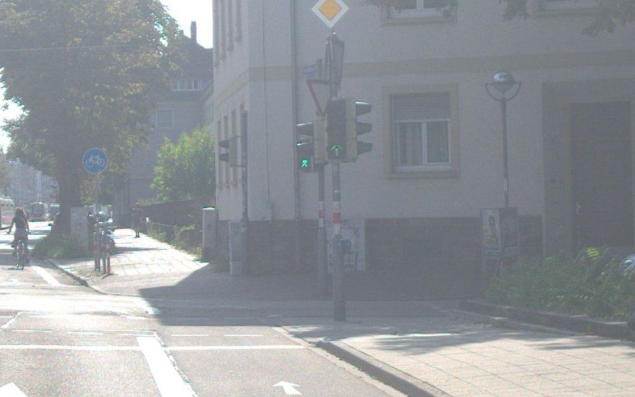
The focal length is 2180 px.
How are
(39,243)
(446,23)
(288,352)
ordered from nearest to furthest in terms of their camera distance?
(288,352) < (446,23) < (39,243)

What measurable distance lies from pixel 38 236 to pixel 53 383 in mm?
38331

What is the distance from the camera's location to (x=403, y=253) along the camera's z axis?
1693 inches

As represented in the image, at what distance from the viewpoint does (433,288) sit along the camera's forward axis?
39.3m

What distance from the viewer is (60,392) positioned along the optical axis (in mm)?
18360

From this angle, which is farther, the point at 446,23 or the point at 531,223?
the point at 446,23

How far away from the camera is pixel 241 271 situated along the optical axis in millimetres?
46651

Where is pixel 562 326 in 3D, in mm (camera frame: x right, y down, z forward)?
(2757, 1437, 24769)

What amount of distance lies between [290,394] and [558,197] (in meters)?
24.3

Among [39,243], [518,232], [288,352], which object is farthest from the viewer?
[39,243]

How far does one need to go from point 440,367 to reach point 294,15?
24.3 metres

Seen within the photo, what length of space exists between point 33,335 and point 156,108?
2070 inches

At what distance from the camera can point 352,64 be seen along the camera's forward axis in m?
43.2

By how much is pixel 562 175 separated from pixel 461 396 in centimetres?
2552

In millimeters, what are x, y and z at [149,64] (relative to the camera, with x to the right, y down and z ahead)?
(-5538, -4422, 72019)

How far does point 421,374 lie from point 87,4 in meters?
54.8

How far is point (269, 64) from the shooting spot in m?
43.7

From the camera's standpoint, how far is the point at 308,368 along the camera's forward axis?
844 inches

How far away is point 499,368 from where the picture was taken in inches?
757

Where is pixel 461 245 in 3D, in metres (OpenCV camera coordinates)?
(2.79, 0.90, 42.63)

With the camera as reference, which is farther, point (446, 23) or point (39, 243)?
point (39, 243)

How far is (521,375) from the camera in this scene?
18.4m

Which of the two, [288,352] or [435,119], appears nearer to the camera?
[288,352]
